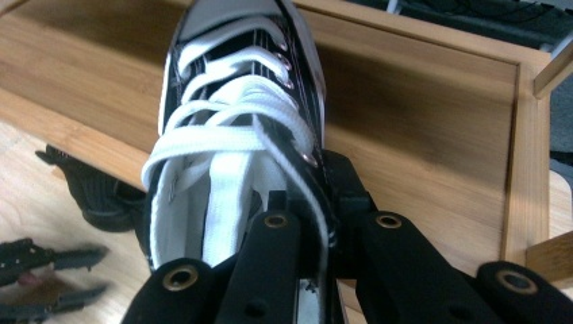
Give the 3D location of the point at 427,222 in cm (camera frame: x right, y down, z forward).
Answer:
(7.8, 3.3, 16.1)

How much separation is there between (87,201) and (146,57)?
0.529 ft

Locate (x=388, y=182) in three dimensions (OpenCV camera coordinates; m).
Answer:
(0.061, 0.012, 0.174)

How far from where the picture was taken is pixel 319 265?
3.20 inches

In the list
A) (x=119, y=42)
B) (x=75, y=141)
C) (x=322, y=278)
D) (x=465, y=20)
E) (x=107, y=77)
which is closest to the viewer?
(x=322, y=278)

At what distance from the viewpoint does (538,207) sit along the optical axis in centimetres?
15.9

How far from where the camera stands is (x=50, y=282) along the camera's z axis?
0.320 meters

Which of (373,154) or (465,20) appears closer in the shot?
(373,154)

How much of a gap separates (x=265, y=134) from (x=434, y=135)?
148 millimetres

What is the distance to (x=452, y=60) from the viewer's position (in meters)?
0.229

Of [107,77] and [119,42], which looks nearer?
[107,77]

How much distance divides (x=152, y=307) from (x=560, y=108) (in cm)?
166.9

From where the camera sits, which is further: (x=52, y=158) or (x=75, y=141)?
(x=52, y=158)

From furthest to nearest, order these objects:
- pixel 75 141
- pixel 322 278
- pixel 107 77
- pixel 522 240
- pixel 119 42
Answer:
1. pixel 119 42
2. pixel 107 77
3. pixel 75 141
4. pixel 522 240
5. pixel 322 278

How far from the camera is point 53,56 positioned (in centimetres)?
23.5

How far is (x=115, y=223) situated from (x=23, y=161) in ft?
0.690

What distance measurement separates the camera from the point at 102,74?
0.732 feet

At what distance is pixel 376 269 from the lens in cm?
6.2

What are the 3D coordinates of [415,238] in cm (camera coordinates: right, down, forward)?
(3.0, 1.8, 6.8)

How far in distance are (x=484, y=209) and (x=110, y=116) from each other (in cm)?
24.2

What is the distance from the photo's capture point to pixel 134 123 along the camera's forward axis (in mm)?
198

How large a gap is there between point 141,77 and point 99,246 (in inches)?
8.95

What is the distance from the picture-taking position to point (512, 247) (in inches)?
5.83
